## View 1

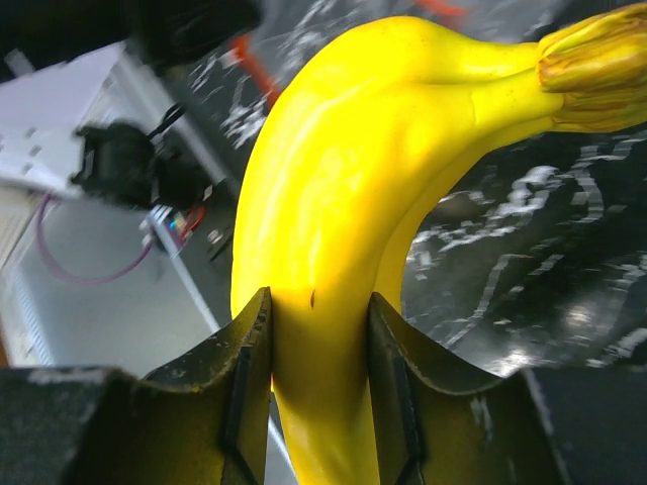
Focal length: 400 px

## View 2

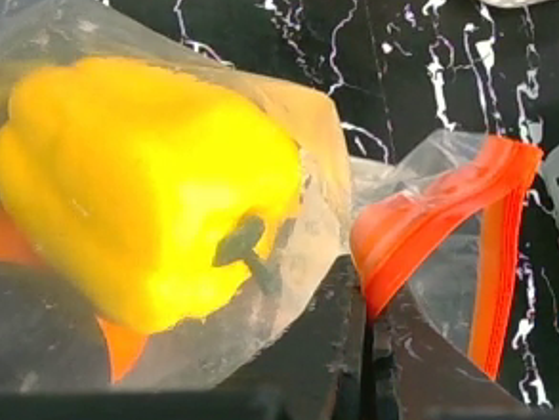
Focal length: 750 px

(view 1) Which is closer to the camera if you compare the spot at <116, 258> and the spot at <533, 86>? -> The spot at <533, 86>, it seems.
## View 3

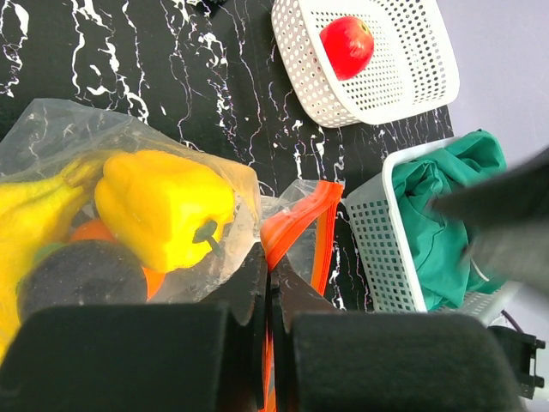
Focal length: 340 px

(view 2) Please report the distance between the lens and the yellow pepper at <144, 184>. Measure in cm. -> It's 23.2 centimetres away.
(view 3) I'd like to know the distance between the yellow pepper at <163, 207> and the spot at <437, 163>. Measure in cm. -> Roughly 34.7 centimetres in a straight line.
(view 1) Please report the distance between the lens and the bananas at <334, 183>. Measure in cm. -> The bananas at <334, 183> sits about 11.5 centimetres away.
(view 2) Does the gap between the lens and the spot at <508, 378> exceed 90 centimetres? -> No
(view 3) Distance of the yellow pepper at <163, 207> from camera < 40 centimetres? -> Yes
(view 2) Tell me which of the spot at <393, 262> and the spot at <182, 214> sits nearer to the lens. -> The spot at <393, 262> sits closer.
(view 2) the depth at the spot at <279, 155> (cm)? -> Roughly 25.4 centimetres from the viewpoint.
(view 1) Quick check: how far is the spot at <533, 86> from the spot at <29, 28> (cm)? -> It comes to 23.1 centimetres.
